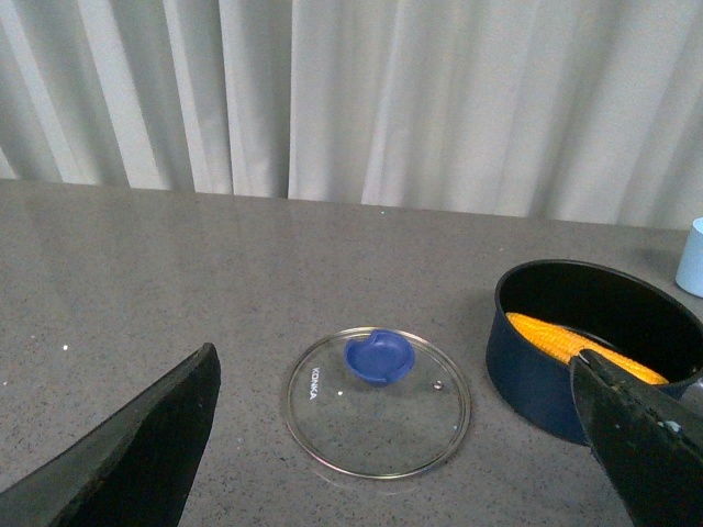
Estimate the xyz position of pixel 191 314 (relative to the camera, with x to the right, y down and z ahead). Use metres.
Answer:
(-0.182, 0.051, 0.500)

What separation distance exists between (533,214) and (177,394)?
2.487ft

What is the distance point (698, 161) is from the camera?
656 millimetres

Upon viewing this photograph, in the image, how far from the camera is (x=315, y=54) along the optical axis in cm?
61.6

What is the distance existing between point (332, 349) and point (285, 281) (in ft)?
0.471

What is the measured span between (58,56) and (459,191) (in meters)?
0.684

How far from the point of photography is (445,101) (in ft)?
2.187

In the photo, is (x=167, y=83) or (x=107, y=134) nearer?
(x=167, y=83)

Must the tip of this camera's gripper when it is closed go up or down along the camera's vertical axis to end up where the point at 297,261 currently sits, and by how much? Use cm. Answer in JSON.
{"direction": "up", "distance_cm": 3.3}

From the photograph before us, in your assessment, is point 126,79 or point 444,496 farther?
point 126,79

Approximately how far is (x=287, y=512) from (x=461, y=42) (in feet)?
2.014

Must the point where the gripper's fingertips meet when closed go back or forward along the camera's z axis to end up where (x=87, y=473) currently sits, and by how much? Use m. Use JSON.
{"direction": "back", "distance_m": 0.040}

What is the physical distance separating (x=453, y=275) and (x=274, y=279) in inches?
9.20

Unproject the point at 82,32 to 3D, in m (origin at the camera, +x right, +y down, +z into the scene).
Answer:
(-0.417, -0.370, 0.676)

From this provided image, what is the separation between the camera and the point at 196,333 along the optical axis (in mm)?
474

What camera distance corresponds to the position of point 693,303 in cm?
53.8

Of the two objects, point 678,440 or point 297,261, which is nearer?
point 678,440

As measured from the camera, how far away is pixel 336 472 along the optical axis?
0.336m

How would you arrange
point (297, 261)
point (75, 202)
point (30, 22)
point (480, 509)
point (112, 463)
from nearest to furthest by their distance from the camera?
point (112, 463)
point (480, 509)
point (297, 261)
point (30, 22)
point (75, 202)

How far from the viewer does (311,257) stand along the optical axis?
0.611m

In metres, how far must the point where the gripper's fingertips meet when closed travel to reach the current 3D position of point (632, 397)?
0.048

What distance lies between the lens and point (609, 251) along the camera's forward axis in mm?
636

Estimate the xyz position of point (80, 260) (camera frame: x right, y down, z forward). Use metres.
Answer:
(-0.372, -0.013, 0.600)

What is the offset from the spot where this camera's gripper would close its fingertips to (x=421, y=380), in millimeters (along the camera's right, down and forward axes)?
(58, 84, 315)

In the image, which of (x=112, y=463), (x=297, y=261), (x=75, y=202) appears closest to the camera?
(x=112, y=463)

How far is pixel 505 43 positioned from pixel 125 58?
55.7 centimetres

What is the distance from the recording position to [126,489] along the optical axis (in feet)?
0.218
